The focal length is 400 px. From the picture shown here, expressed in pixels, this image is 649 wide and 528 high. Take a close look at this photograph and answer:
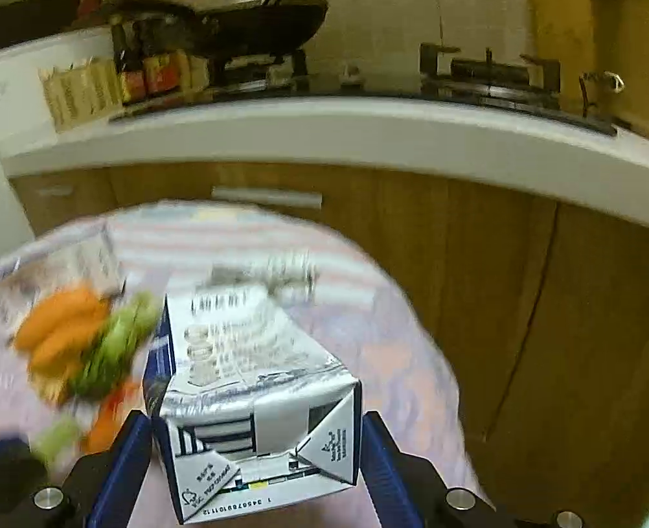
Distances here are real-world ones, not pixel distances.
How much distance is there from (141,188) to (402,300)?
0.416 m

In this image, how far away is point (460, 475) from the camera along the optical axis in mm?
173

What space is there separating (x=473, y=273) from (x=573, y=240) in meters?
0.111

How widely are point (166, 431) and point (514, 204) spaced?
0.333 metres

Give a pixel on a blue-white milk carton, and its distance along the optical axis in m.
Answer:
(250, 393), 0.105 m

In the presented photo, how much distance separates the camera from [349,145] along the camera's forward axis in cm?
36.0

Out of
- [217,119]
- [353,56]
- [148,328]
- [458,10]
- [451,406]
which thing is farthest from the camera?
[353,56]

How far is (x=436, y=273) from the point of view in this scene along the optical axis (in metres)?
0.401

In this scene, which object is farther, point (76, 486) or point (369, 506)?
point (369, 506)

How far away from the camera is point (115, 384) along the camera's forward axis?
0.210 m

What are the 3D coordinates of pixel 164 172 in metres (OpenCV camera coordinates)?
(-0.205, -0.126, 0.489)

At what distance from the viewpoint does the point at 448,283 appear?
40.1cm

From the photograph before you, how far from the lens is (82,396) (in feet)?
0.689

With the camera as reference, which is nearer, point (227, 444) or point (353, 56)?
point (227, 444)

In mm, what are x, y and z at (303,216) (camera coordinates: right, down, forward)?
(-22, -51, 432)

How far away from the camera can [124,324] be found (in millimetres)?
232

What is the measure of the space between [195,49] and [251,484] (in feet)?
2.320

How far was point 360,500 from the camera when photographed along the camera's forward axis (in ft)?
0.522
